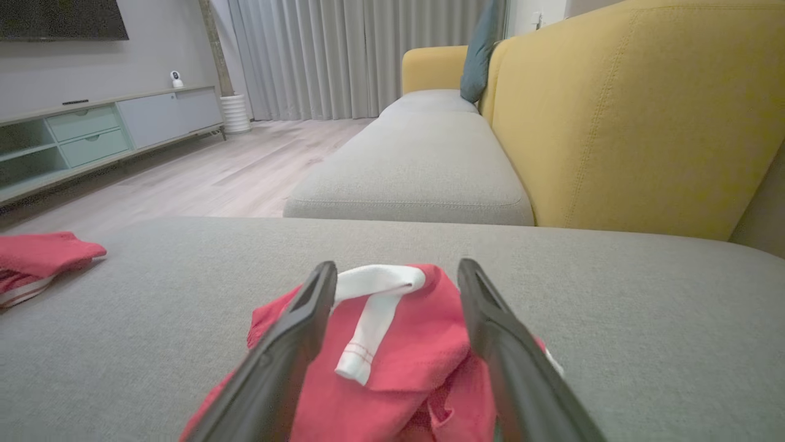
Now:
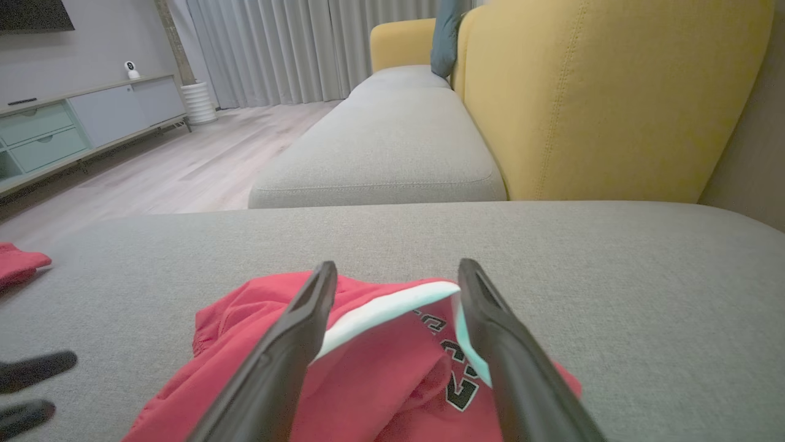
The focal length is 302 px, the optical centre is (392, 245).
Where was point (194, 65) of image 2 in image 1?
[233, 78]
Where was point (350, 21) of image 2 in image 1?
[384, 45]
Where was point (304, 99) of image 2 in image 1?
[334, 116]
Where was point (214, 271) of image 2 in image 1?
[260, 272]
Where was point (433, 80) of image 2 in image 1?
[462, 104]
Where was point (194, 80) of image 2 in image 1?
[232, 92]
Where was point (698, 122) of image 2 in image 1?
[731, 162]
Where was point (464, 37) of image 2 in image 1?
[495, 66]
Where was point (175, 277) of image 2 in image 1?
[224, 275]
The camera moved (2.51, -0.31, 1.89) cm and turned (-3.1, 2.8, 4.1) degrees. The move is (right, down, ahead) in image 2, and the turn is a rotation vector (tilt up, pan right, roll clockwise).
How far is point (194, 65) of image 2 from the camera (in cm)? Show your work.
Same point in image 1: (233, 78)
Lens distortion: small
With the camera's turn undone = (233, 78) rotated by (3.1, -2.8, -4.1) degrees = (195, 64)
Shift in x = 195 - 194 = 1 px, too small to triangulate
Depth ≈ 318.7 cm
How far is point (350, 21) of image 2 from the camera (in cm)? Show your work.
Same point in image 1: (384, 45)
Lens distortion: small
With the camera's turn undone = (384, 45) rotated by (3.1, -2.8, -4.1) degrees = (353, 21)
Shift in x = 353 - 350 = 3 px, too small to triangulate
Depth ≈ 313.6 cm
